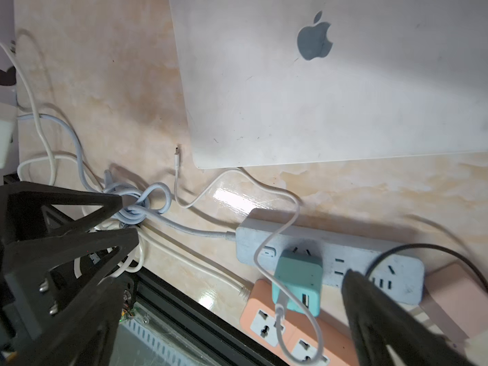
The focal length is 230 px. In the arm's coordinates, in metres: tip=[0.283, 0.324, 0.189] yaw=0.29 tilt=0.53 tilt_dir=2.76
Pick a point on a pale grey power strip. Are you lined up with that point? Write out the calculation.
Pale grey power strip: at (347, 252)
Going straight down, the gripper lands at: (301, 188)
Gap right in the image ≈ 0.049 m
Gap up in the image ≈ -0.047 m
Image right, in the arm's axes = (cos(yaw), sin(yaw)) = (cos(0.29), sin(0.29)) = (0.958, 0.286)
Image up, in the arm's axes = (-sin(yaw), cos(yaw)) = (-0.286, 0.958)
Move = gap right × image right + gap up × image up = 0.049 × (0.958, 0.286) + (-0.047) × (-0.286, 0.958) = (0.060, -0.031) m
Goal = tip + move = (0.283, 0.324) + (0.060, -0.031) = (0.343, 0.293) m
Distance to move = √(0.060² + (-0.031)²) = 0.068 m
Lined up (within 0.02 m)? 0.068 ≥ 0.02, so no
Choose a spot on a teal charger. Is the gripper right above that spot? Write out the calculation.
Teal charger: at (299, 269)
Going straight down, the gripper lands at: (301, 188)
Gap right in the image ≈ 0.008 m
Gap up in the image ≈ -0.060 m
Image right, in the arm's axes = (cos(yaw), sin(yaw)) = (cos(0.29), sin(0.29)) = (0.958, 0.286)
Image up, in the arm's axes = (-sin(yaw), cos(yaw)) = (-0.286, 0.958)
Move = gap right × image right + gap up × image up = 0.008 × (0.958, 0.286) + (-0.060) × (-0.286, 0.958) = (0.025, -0.055) m
Goal = tip + move = (0.283, 0.324) + (0.025, -0.055) = (0.308, 0.269) m
Distance to move = √(0.025² + (-0.055)²) = 0.060 m
Lined up (within 0.02 m)? 0.060 ≥ 0.02, so no
